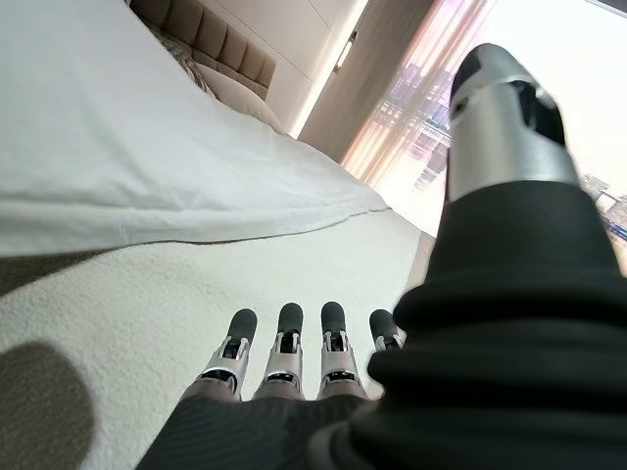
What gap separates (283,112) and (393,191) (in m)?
1.367

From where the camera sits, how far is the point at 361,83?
2901 mm

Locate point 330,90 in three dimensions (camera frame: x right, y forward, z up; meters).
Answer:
(0.165, 3.023, 1.483)

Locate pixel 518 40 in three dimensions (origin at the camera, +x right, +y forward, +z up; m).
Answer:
(1.573, 2.341, 1.531)

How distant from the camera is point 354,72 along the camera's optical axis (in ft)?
9.504

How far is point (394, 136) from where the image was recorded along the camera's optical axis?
2.999 meters

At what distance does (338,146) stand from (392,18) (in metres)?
1.161

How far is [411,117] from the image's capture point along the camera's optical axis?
290.2 centimetres

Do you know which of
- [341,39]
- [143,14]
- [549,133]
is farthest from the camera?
[341,39]

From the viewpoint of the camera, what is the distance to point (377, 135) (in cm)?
305.3

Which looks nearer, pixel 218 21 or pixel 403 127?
pixel 218 21

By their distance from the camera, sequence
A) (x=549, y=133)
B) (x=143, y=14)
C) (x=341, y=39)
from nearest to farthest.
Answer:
1. (x=549, y=133)
2. (x=143, y=14)
3. (x=341, y=39)

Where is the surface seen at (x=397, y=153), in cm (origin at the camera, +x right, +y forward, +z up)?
(84.0, 306.1, 86.9)

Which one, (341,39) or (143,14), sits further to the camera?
(341,39)

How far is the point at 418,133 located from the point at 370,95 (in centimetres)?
58.8

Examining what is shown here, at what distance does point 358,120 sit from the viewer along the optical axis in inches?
118.52

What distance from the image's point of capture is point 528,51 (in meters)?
2.327

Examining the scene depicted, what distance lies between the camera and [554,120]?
70 millimetres

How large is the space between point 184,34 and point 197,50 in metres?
0.104

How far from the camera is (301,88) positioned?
2.868 meters

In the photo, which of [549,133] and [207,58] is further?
[207,58]

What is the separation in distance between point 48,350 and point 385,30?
3241mm

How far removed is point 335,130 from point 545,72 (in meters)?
1.734
